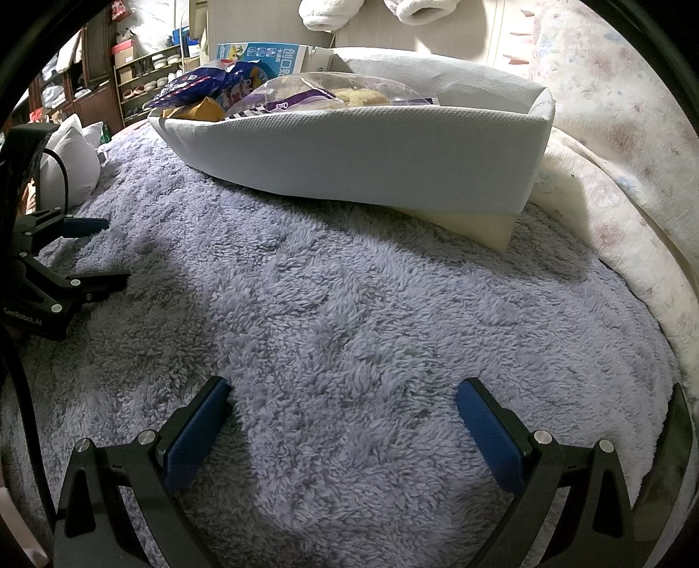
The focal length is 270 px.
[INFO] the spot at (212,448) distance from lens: 96 millimetres.
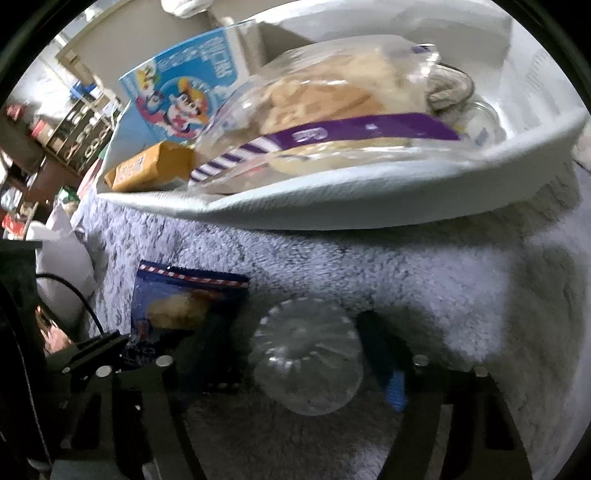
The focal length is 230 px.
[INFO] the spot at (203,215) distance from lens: 89 millimetres.
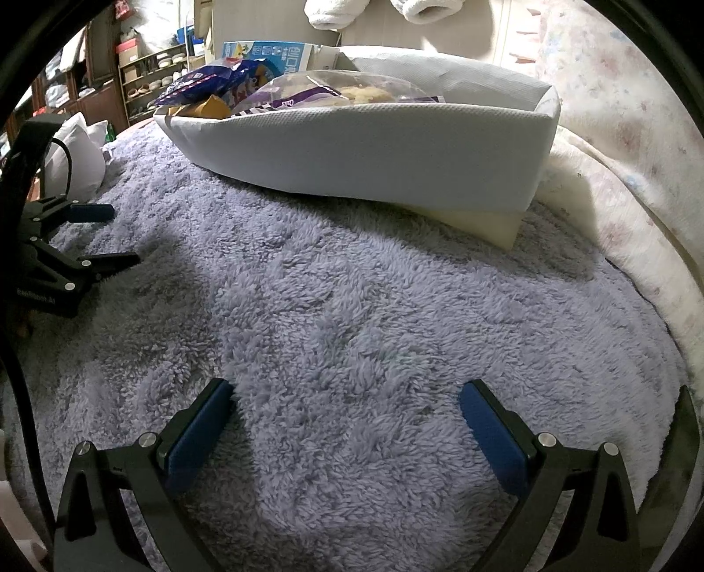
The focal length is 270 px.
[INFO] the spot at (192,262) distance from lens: 156 millimetres.
